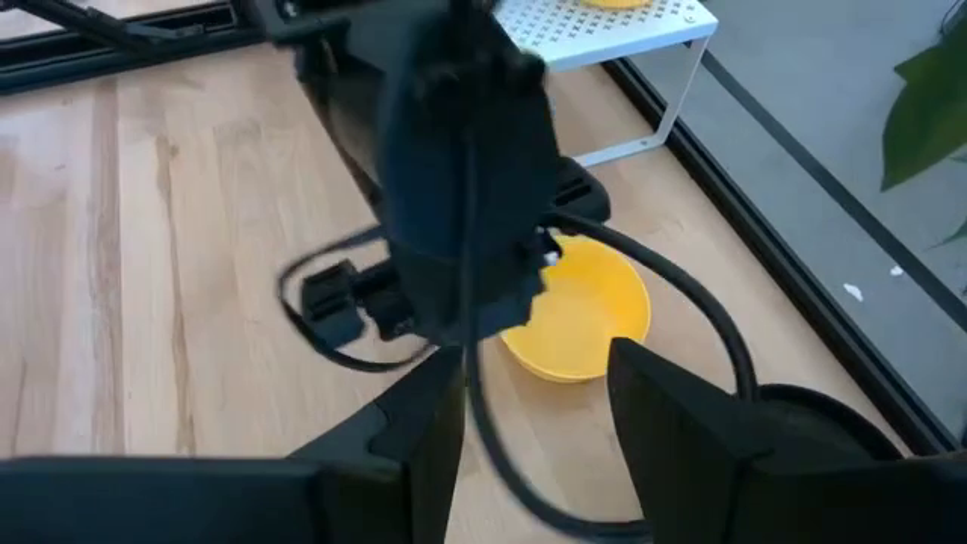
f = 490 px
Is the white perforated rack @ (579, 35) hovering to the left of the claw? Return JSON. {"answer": false}
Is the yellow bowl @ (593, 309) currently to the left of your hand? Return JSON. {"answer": false}
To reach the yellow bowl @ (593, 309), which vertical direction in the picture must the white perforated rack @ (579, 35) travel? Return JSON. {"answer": "down"}
